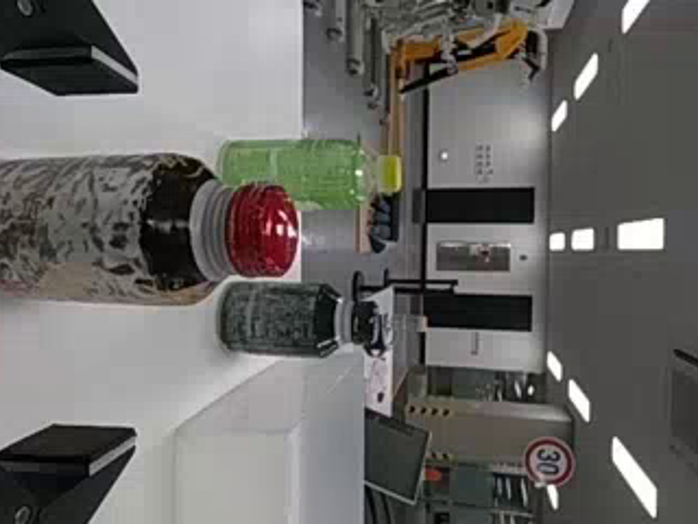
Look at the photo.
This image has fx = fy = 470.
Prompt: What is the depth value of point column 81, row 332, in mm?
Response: approx. 266 millimetres

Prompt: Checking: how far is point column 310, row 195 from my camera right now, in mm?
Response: approx. 396 millimetres

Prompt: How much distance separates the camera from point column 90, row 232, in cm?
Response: approx. 18.1 centimetres

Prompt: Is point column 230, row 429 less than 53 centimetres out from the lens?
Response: yes

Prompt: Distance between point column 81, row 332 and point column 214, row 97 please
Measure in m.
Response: approx. 0.227 metres

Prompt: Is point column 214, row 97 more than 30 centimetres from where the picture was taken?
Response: yes

